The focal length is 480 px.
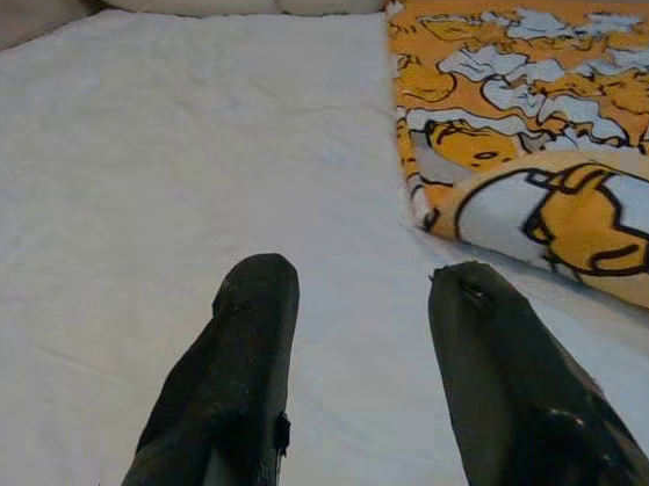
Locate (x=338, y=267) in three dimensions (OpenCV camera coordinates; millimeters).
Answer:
(11, 20, 382)

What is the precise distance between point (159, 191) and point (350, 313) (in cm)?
24.6

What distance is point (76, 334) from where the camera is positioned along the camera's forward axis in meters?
0.327

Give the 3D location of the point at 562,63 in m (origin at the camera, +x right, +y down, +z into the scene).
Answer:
(0.374, -0.283, 0.741)

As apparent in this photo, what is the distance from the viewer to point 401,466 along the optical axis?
9.96 inches

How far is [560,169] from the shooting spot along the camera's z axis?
0.360 meters

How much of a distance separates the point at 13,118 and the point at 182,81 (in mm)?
229

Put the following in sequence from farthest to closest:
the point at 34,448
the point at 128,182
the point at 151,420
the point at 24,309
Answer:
the point at 128,182 > the point at 24,309 > the point at 34,448 > the point at 151,420

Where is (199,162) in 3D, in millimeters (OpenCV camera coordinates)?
(-136, -87, 519)

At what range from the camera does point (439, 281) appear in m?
0.099

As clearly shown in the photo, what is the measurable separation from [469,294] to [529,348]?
16 mm

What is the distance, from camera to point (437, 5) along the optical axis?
3.295 feet

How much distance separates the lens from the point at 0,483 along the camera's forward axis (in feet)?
0.822

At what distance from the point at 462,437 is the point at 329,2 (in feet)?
3.517

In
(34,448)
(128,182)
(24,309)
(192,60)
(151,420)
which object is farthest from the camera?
(192,60)

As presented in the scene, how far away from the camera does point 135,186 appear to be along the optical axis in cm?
48.0

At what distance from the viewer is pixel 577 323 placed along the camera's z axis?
1.082 ft

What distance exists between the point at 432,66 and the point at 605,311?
0.503 m

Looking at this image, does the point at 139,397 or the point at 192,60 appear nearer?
the point at 139,397

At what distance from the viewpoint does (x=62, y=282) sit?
367 millimetres

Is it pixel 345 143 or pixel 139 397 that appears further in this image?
pixel 345 143

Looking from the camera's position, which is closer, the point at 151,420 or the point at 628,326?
the point at 151,420

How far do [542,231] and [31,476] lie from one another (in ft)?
1.170
